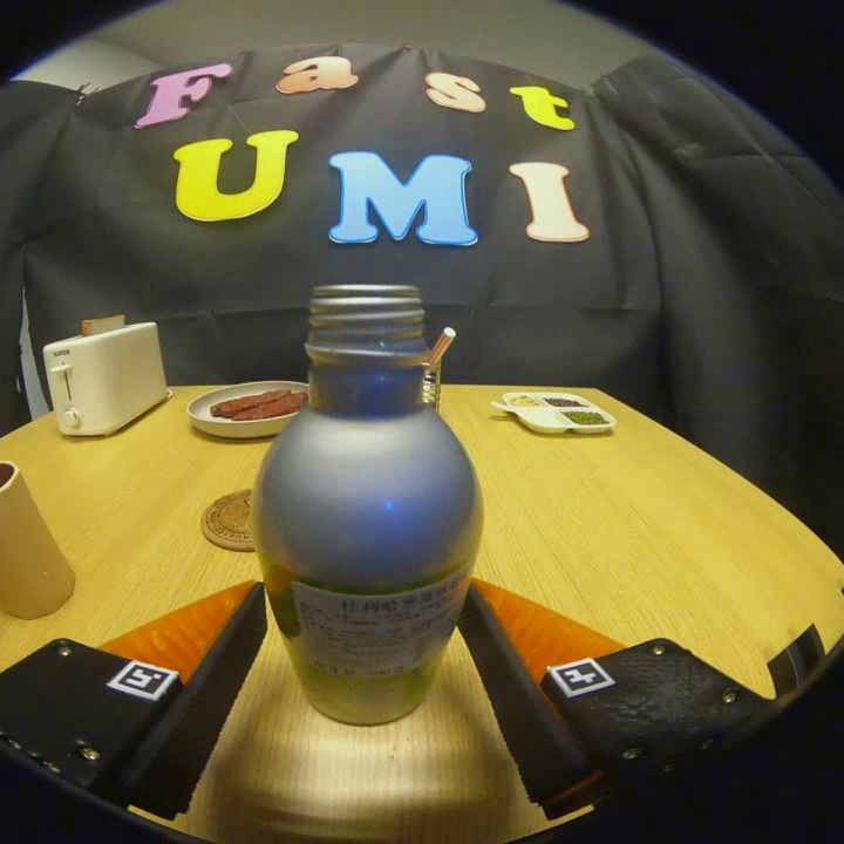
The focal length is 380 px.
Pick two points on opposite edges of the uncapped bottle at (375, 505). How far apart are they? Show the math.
True size ≈ 5.9 cm
Edges: (252, 505), (481, 505)
Size in the image = 481 - 252 = 229 px
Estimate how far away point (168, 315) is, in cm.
77.4
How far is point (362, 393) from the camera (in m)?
0.089
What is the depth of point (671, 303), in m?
0.548
